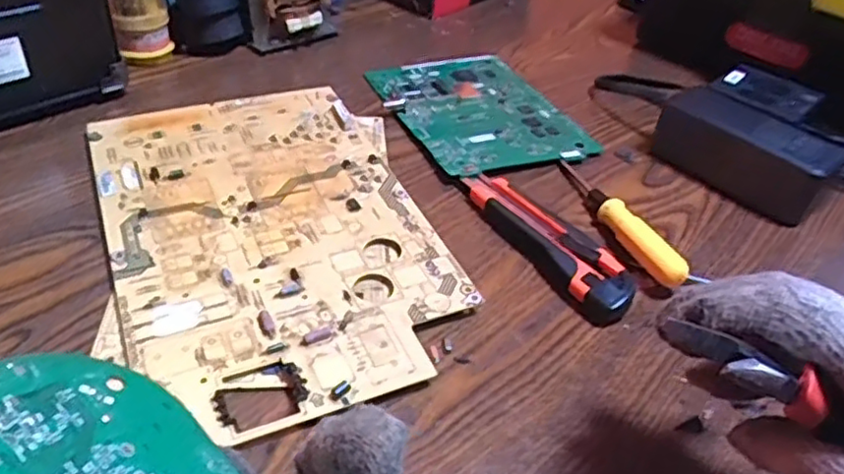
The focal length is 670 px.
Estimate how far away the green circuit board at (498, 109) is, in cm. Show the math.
Edge pixels: (365, 73), (602, 150)
Physical size across the view ≈ 21.7 cm
Apparent size = √((602 − 365)² + (150 − 73)²) = 249 px
Distance from the camera = focal length × physical size / apparent size = 670 × 21.7 / 249 = 58.4 cm
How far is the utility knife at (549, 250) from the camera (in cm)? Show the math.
Edge pixels: (471, 175), (620, 320)
Physical size across the view ≈ 13.8 cm
Apparent size = √((620 − 471)² + (320 − 175)²) = 208 px
Distance from the camera = focal length × physical size / apparent size = 670 × 13.8 / 208 = 44.5 cm
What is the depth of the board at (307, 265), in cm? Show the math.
Edge pixels: (110, 297), (483, 297)
Physical size across the view ≈ 24.6 cm
Apparent size = 483 − 110 = 373 px
Distance from the camera = focal length × physical size / apparent size = 670 × 24.6 / 373 = 44.2 cm
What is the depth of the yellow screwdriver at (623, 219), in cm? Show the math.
Edge pixels: (560, 160), (683, 283)
Physical size across the view ≈ 12.0 cm
Apparent size = √((683 − 560)² + (283 − 160)²) = 174 px
Distance from the camera = focal length × physical size / apparent size = 670 × 12.0 / 174 = 46.2 cm
